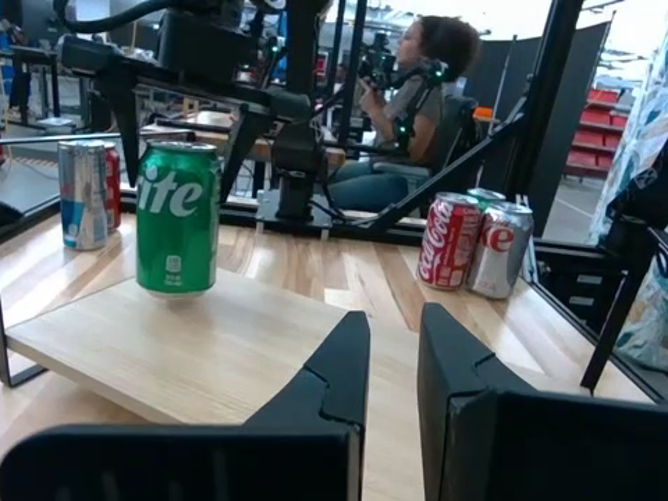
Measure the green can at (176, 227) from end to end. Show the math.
True span ≈ 12.5 cm
Edge pixels: (173, 297), (181, 143)
Apparent span = sqrt((181 - 173)^2 + (297 - 143)^2) = 154 px
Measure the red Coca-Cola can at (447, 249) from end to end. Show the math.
True span ≈ 12.8 cm
Edge pixels: (440, 288), (459, 196)
Apparent span = sqrt((459 - 440)^2 + (288 - 196)^2) = 94 px
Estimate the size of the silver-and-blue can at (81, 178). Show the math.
True span ≈ 13.8 cm
Edge pixels: (81, 140), (83, 249)
Apparent span = sqrt((83 - 81)^2 + (249 - 140)^2) = 109 px
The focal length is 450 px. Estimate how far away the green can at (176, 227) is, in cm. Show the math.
Depth = focal length * true span / apparent span = 450 * 12.5 / 154 = 36.5 cm
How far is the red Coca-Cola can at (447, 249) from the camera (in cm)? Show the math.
Depth = focal length * true span / apparent span = 450 * 12.8 / 94 = 61.3 cm
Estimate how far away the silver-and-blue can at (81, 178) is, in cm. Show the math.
Depth = focal length * true span / apparent span = 450 * 13.8 / 109 = 57.0 cm
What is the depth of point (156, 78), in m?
0.339
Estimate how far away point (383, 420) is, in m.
0.295
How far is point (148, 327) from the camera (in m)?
0.359
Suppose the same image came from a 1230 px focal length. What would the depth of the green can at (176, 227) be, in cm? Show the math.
Depth = focal length * true span / apparent span = 1230 * 12.5 / 154 = 99.8 cm
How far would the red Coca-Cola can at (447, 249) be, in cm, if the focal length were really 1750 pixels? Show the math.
Depth = focal length * true span / apparent span = 1750 * 12.8 / 94 = 238.3 cm
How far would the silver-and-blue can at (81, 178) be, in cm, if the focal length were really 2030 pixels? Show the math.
Depth = focal length * true span / apparent span = 2030 * 13.8 / 109 = 257.0 cm
